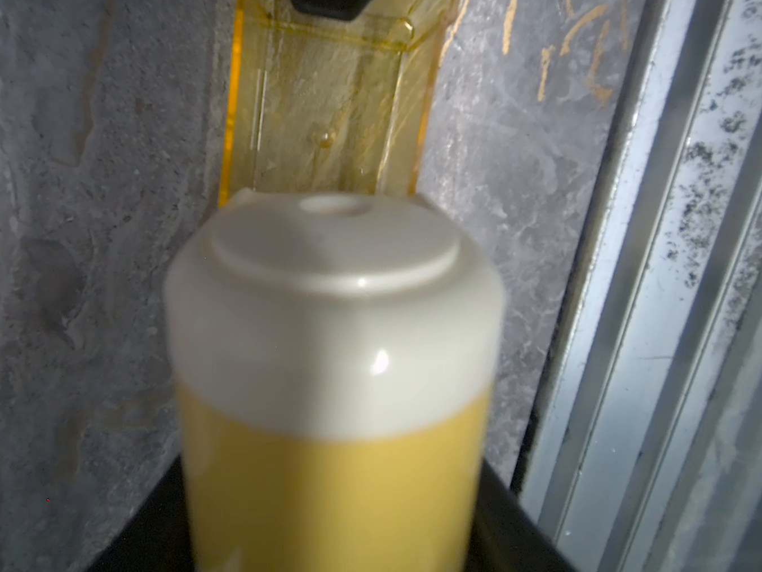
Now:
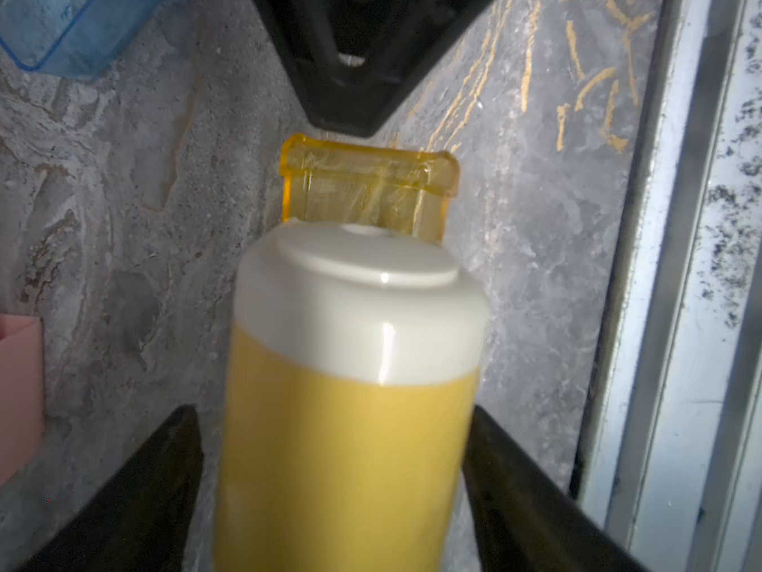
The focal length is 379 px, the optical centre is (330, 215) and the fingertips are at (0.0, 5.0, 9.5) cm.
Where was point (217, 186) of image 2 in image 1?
[145, 137]
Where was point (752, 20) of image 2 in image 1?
out of view
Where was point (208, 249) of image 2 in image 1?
[138, 212]
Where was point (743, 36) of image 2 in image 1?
out of view
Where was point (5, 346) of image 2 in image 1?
out of view
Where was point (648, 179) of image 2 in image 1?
[629, 134]
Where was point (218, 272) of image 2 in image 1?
[152, 239]
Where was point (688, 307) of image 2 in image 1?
[652, 268]
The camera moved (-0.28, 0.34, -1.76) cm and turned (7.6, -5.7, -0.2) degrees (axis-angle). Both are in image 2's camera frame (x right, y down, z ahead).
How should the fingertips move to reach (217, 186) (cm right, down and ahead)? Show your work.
Match in image 1: (145, 137)
Lens distortion: small
With the camera's turn undone = (145, 137) rotated by (-7.6, 5.7, 0.2) degrees = (193, 190)
Disparity in x = 193 - 217 = -24 px
Pixels from centre = 193 - 330 = -137 px
Depth = (focal length * move right - pixels from centre * move ahead) / disparity = (379 * (-0.28) - (-137) * (-1.76)) / (-24) = (-106.12 - 241.12) / (-24) = -347.24 / (-24) = 14.5 cm
Right of the camera = (x - centre x) * depth / focal length = (217 - 330) * 14.5 / 379 = -4.3 cm
Down from the camera = (y - centre y) * depth / focal length = (186 - 215) * 14.5 / 379 = -1.1 cm
Offset = (right, down, depth) - fingertips = (-4.3, -1.1, 14.5) - (0.0, 5.0, 9.5) = (-4.3, -6.1, 5.0) cm
Between the fingers? no
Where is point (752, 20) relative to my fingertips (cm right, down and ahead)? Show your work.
Match in image 1: out of view, so can't triangulate
Depth by eye ~ 12.0 cm
Right of the camera ~ 13.4 cm
Down from the camera ~ -5.8 cm
Offset = (right, down, depth) - fingertips = (13.4, -5.8, 12.0) - (0.0, 5.0, 9.5) = (13.4, -10.8, 2.5) cm
Between the fingers? no
